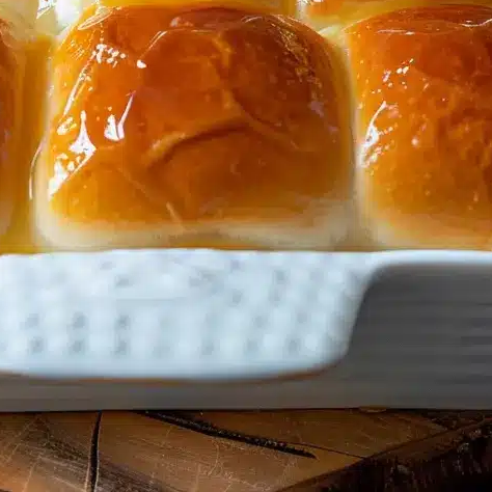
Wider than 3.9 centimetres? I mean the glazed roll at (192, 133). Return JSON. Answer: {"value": true}
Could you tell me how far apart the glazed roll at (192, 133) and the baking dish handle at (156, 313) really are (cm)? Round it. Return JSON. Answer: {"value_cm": 5}
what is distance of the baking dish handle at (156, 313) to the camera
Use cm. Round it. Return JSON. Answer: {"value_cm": 42}
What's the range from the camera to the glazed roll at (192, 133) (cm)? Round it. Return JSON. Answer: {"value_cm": 45}
